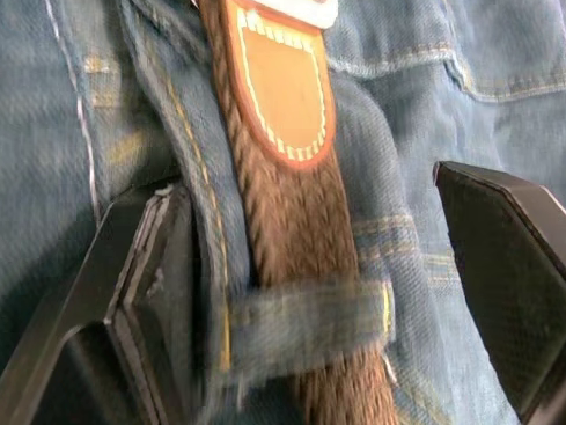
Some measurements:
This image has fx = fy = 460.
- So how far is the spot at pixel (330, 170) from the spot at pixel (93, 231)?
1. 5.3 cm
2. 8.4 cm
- 1.
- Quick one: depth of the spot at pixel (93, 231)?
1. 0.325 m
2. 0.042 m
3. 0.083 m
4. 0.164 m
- 3.
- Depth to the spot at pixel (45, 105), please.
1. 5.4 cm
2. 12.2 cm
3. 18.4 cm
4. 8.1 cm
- 4.
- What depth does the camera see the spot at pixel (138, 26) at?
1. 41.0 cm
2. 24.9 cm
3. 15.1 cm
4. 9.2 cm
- 4.
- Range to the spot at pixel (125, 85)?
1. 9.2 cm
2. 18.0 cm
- 1.
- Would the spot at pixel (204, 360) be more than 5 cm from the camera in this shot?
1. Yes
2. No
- 1.
